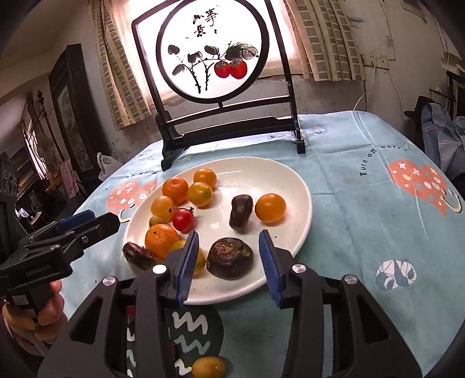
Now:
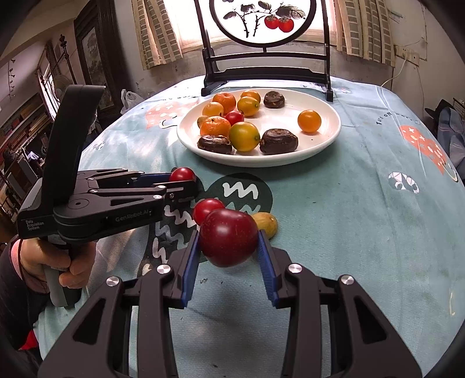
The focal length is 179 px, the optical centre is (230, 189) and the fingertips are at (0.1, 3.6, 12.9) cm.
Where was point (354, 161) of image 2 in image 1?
[332, 256]
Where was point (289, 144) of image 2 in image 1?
[242, 267]
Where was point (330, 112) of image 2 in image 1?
[298, 183]
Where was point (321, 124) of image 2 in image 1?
[286, 208]
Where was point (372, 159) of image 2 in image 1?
[356, 248]
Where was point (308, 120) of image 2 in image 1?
[268, 210]
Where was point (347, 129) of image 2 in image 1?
[324, 199]
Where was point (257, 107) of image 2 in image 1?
[210, 195]
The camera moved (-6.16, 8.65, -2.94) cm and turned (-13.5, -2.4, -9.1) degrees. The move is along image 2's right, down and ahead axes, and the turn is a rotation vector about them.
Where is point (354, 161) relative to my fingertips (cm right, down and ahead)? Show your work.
In image 1: (332, 256)
Lens distortion: too large to triangulate
Estimated depth: about 19.5 cm
Right of the camera: about 16.5 cm
Down from the camera: about -3.8 cm
From the fingertips = (right, down, depth) - fingertips = (16.5, -3.8, 19.5) - (0.1, 3.6, 12.9) = (16.4, -7.4, 6.6) cm
If I closed now, would that point be between the fingertips? no
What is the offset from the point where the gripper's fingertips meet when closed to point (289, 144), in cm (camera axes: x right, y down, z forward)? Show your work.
In image 1: (242, 267)
Lens distortion: too large to triangulate
Estimated depth: about 19.6 cm
Right of the camera: about 6.9 cm
Down from the camera: about -5.2 cm
From the fingertips = (right, down, depth) - fingertips = (6.9, -5.2, 19.6) - (0.1, 3.6, 12.9) = (6.8, -8.8, 6.7) cm
If I closed now, would that point be between the fingertips? no
